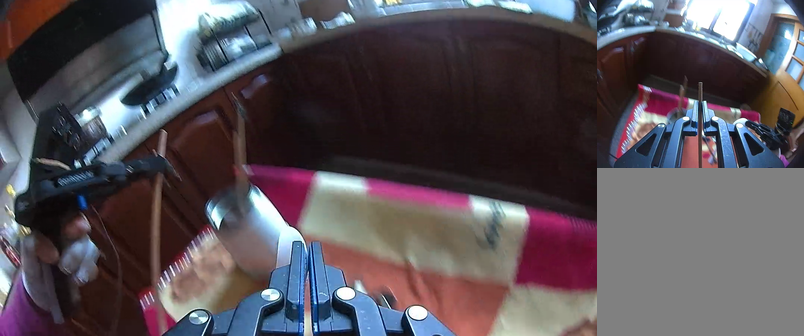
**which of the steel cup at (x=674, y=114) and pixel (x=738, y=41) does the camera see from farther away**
Measured from the camera, the farther of the steel cup at (x=674, y=114) and pixel (x=738, y=41) is pixel (x=738, y=41).

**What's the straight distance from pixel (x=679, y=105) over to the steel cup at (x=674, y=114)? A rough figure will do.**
A straight line from pixel (x=679, y=105) to the steel cup at (x=674, y=114) would be 4 cm long.

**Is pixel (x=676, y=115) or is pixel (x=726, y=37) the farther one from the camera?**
Given pixel (x=676, y=115) and pixel (x=726, y=37), the farther one from the lens is pixel (x=726, y=37).

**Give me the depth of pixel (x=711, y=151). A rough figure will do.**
The camera sees pixel (x=711, y=151) at a depth of 26 cm.

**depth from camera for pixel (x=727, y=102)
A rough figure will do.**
The depth of pixel (x=727, y=102) is 132 cm.

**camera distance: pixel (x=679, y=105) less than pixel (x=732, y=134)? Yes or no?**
no

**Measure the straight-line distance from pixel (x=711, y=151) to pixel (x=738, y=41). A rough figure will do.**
The real-world distance between pixel (x=711, y=151) and pixel (x=738, y=41) is approximately 162 cm.

